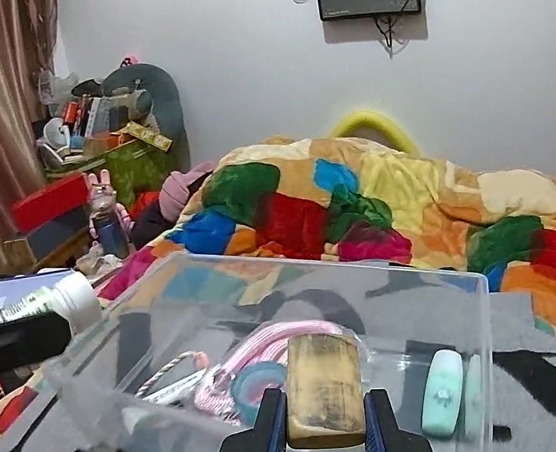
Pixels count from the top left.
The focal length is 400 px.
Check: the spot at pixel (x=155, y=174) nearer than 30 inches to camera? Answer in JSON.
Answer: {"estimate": false}
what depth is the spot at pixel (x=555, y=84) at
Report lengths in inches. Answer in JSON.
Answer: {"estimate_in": 49.4}
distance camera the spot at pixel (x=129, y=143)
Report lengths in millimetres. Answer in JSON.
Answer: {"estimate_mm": 1695}
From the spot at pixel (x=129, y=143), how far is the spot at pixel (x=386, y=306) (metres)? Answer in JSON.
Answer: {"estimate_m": 1.663}
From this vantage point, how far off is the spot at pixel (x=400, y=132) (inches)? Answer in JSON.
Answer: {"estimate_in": 63.0}
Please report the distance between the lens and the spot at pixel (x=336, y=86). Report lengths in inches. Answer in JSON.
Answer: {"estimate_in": 64.1}
